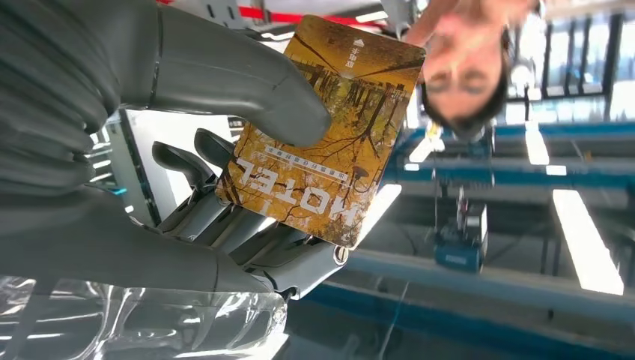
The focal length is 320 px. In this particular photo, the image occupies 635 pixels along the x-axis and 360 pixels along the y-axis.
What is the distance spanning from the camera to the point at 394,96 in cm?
12.7

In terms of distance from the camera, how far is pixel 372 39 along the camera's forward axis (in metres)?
0.131

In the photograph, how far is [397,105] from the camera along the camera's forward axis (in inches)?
5.00

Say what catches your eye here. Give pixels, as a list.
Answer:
- orange room key card [330, 142]
